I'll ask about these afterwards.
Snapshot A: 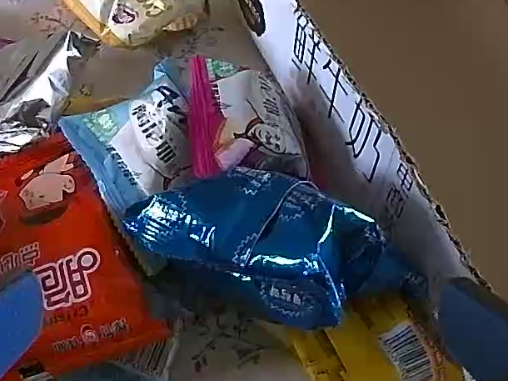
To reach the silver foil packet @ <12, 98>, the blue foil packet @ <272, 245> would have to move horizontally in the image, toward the left.
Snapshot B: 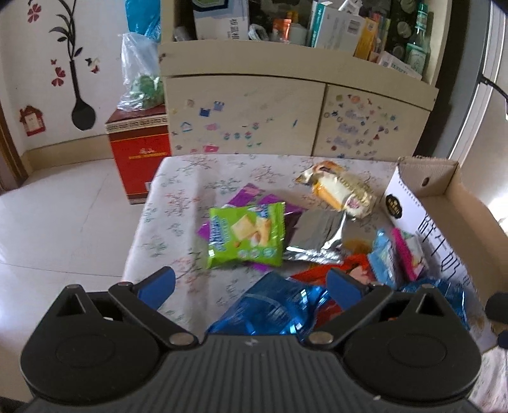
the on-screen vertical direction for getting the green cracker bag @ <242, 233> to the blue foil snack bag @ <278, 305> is down
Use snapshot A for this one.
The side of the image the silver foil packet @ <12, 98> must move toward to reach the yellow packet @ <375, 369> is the right.
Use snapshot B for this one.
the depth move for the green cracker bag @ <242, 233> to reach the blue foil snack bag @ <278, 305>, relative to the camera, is closer
